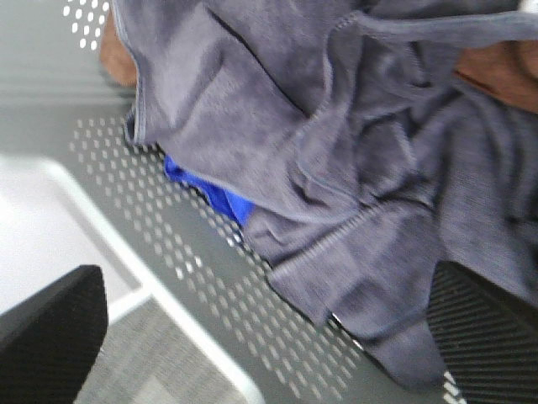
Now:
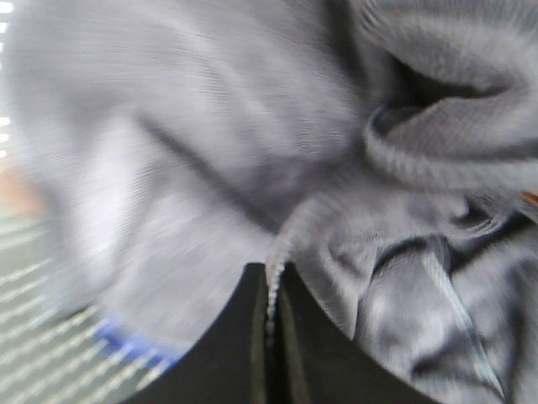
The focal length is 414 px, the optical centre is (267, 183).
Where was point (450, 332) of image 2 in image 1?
[406, 175]
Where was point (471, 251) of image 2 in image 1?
[425, 119]
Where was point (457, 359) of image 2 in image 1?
[407, 191]
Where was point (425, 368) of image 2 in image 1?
[386, 196]
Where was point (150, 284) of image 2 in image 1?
[205, 135]
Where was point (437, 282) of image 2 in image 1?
[401, 143]
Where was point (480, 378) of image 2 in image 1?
[419, 199]
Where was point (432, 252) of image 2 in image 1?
[399, 124]
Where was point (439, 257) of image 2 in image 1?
[403, 127]
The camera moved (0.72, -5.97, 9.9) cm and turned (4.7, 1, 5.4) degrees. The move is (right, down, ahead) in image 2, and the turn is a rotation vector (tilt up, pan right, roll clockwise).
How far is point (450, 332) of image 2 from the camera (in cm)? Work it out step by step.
Match in image 1: (406, 175)
Lens distortion: small
Corrected for the turn = (406, 175) rotated by (-4.7, -1, -5.4) degrees = (398, 196)
Disparity in y = 196 - 332 = -136 px
Pixels from centre = 196 - 183 = 13 px
Depth = (focal length * move down - pixels from centre * move ahead) / disparity = (414 * (-5.97) - 13 * 9.9) / (-136) = (-2471.58 - 128.7) / (-136) = -2600.28 / (-136) = 19.1 cm
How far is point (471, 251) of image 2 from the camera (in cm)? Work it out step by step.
Match in image 1: (425, 119)
Lens distortion: small
Corrected for the turn = (425, 119) rotated by (-4.7, -1, -5.4) degrees = (410, 140)
Disparity in y = 140 - 251 = -111 px
Pixels from centre = 140 - 183 = -43 px
Depth = (focal length * move down - pixels from centre * move ahead) / disparity = (414 * (-5.97) - (-43) * 9.9) / (-111) = (-2471.58 - (-425.7)) / (-111) = -2045.88 / (-111) = 18.4 cm
